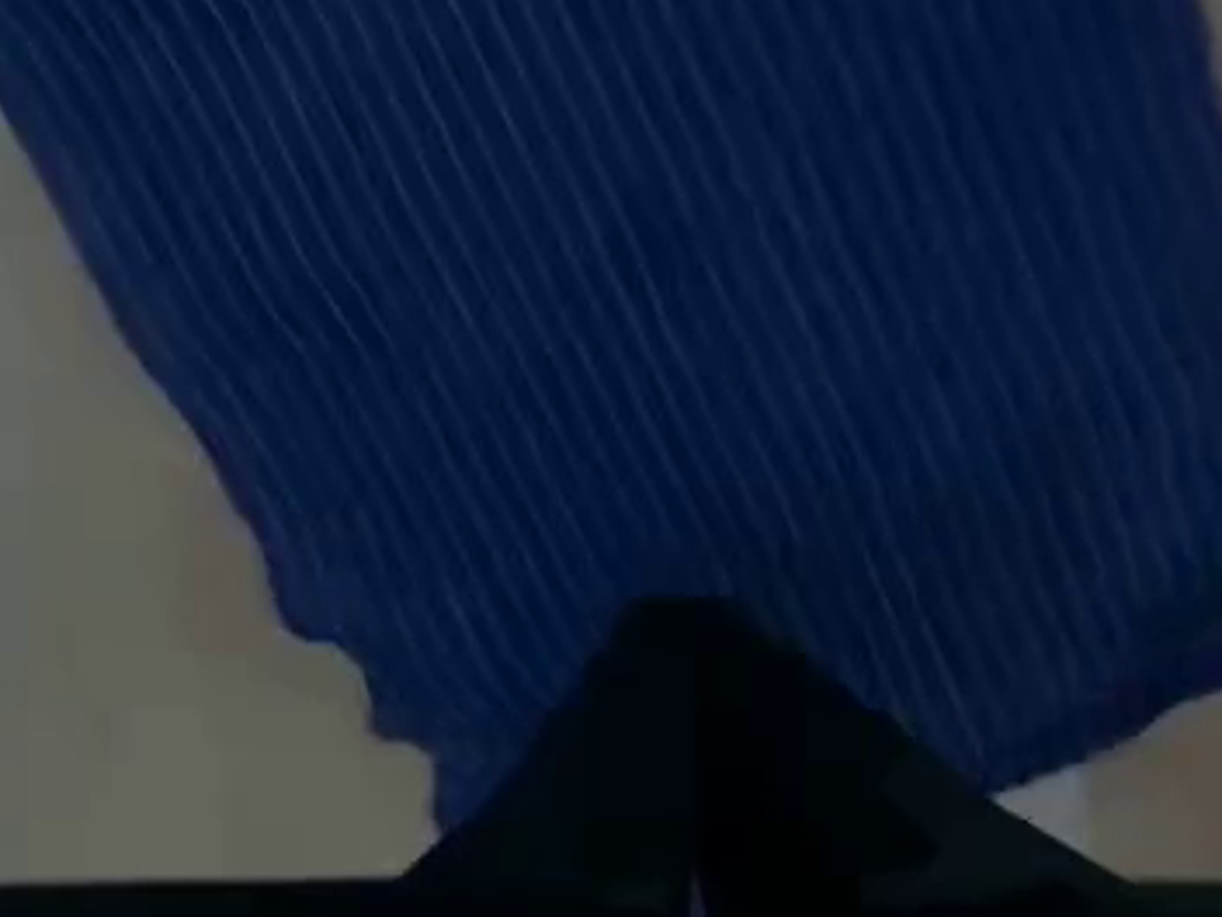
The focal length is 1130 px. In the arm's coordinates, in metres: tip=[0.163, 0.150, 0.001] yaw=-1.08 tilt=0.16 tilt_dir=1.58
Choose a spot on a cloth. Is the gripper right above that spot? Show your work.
Cloth: pixel (640, 164)
Where the gripper would land: (711, 588)
Error right in the image ≈ -0.008 m
Error up in the image ≈ 0.044 m
Image right, in the arm's axes = (cos(yaw), sin(yaw)) = (cos(-1.08), sin(-1.08)) = (0.471, -0.882)
Image up, in the arm's axes = (-sin(yaw), cos(yaw)) = (0.882, 0.471)
Move = error right × image right + error up × image up = -0.008 × (0.471, -0.882) + 0.044 × (0.882, 0.471) = (0.035, 0.028) m
Goal = tip + move = (0.163, 0.150) + (0.035, 0.028) = (0.198, 0.178) m
Length of the move = √(0.035² + 0.028²) = 0.045 m
Lined up (within 0.02 m)? 0.045 ≥ 0.02, so no
